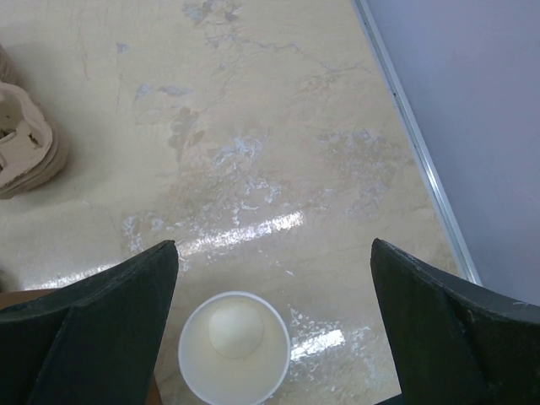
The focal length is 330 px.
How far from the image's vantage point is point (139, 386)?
0.351ft

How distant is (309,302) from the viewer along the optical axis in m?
0.398

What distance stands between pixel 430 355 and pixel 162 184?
0.373m

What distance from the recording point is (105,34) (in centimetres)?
44.2

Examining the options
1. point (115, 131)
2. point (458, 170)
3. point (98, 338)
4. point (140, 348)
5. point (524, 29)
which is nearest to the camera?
point (98, 338)

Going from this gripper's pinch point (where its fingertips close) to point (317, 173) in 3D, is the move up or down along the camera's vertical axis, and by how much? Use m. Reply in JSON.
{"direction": "up", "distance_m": 0.062}

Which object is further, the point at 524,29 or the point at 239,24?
the point at 239,24

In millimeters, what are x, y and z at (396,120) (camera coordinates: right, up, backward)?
(168, 122, -461)

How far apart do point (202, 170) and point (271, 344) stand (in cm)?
22.2

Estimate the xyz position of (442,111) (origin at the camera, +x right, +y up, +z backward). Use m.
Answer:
(0.227, 0.131, -0.450)

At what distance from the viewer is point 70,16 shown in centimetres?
44.2

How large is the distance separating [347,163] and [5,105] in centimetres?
39.7

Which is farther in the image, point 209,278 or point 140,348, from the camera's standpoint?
point 209,278

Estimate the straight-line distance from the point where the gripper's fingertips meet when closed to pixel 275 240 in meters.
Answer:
0.260

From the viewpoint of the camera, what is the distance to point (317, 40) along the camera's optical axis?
18.66 inches

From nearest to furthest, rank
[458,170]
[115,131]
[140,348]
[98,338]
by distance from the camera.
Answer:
[98,338], [140,348], [115,131], [458,170]

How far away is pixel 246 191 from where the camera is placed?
418 millimetres

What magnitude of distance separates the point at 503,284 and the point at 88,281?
487 mm

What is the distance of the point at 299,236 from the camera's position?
0.413 m

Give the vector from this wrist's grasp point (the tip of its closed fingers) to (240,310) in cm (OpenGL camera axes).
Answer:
(-4.0, -10.2, -23.7)

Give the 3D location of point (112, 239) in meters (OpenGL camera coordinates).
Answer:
(-0.193, -0.037, -0.389)

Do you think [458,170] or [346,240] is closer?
[346,240]

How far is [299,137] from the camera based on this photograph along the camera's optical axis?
440mm

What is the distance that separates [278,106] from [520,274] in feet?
1.212

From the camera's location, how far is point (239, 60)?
0.454 metres

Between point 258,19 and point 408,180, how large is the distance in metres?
0.309

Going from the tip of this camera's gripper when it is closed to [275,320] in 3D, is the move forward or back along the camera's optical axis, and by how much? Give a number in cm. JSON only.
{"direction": "forward", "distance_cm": 12.6}
